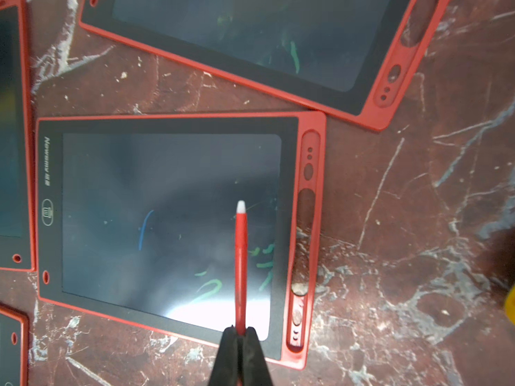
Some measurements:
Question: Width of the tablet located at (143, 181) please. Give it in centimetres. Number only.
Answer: 14.3

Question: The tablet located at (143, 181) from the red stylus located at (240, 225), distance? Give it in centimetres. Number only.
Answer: 11.1

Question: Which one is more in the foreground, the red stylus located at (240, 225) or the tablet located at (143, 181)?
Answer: red stylus

